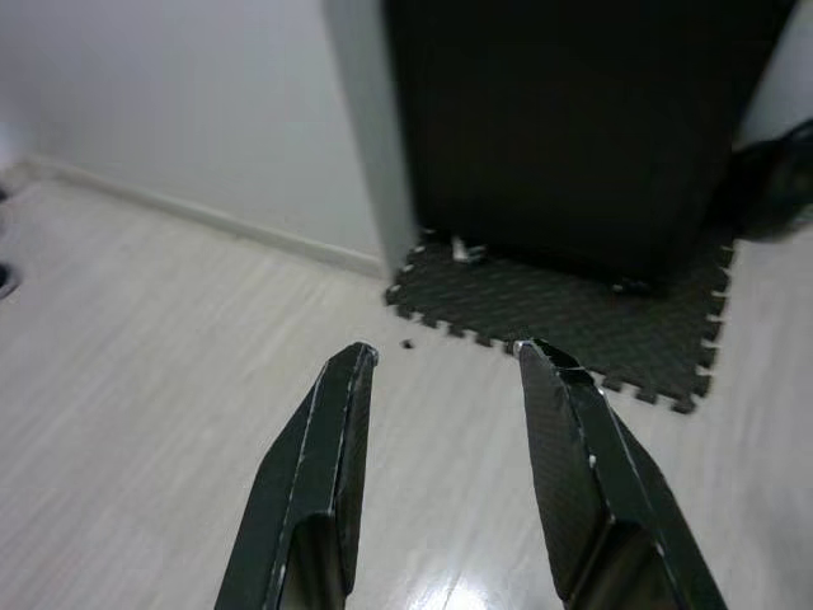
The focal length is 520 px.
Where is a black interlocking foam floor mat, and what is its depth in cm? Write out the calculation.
Pixel: (572, 311)
Edge pixels: (402, 269), (718, 331)
Size in pixels = √((718 - 402)² + (331 - 269)²) = 322 px
Actual size ≈ 56.9 cm
Depth = focal length · actual size / size in pixels = 520 · 56.9 / 322 = 91.9 cm
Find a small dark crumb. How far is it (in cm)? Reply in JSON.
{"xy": [407, 345], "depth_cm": 93.8}
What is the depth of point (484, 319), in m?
0.936
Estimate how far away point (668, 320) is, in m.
0.897
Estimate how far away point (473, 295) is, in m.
0.966
